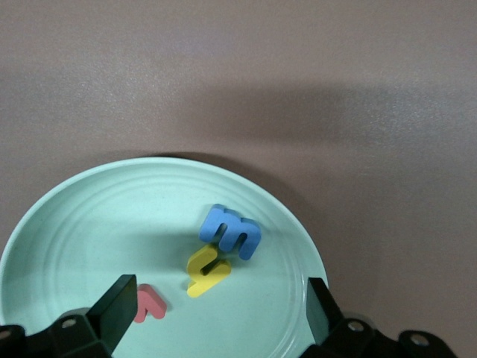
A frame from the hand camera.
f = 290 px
> Distance of the red letter from the lens in cm? Roughly is fine.
19 centimetres
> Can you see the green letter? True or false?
False
> do i go right to grab the green plate at (98, 224)? True or false?
False
